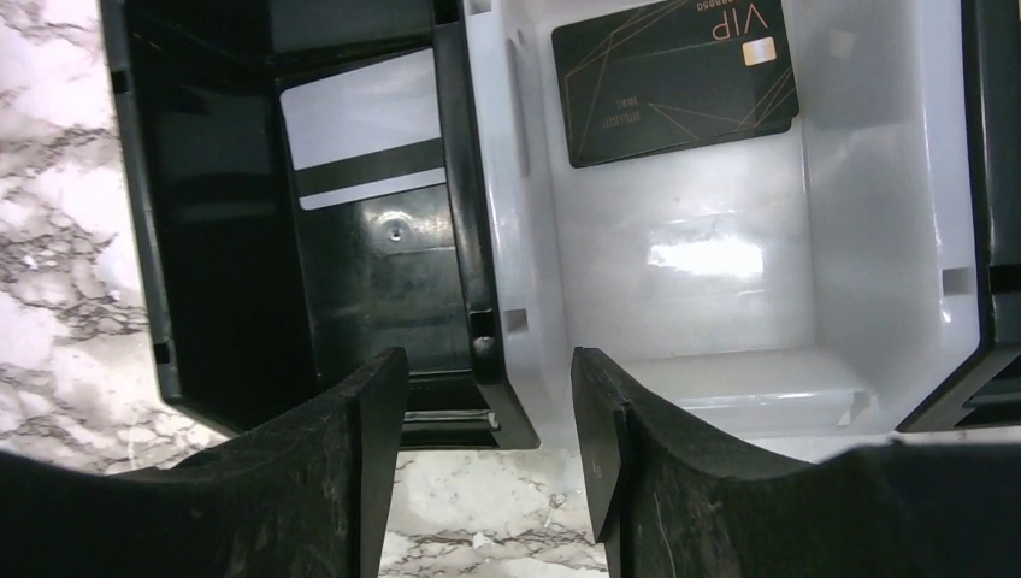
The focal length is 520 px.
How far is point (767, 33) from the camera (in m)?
0.196
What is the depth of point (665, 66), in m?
0.204
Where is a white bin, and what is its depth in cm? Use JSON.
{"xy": [756, 264], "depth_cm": 20.8}
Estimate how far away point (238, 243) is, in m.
0.204
